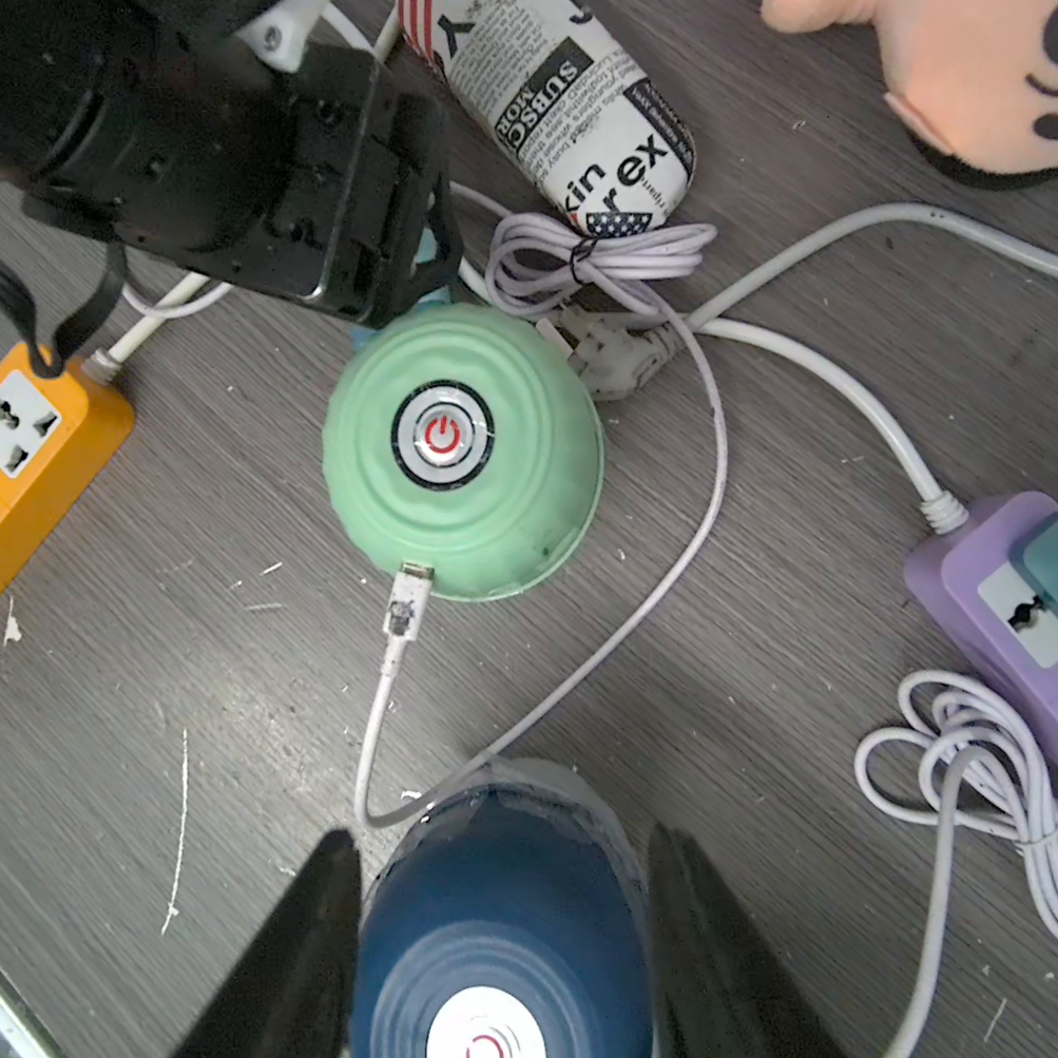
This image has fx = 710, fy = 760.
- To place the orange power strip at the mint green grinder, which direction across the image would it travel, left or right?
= right
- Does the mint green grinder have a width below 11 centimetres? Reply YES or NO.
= YES
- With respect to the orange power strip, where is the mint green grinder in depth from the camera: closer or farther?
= closer
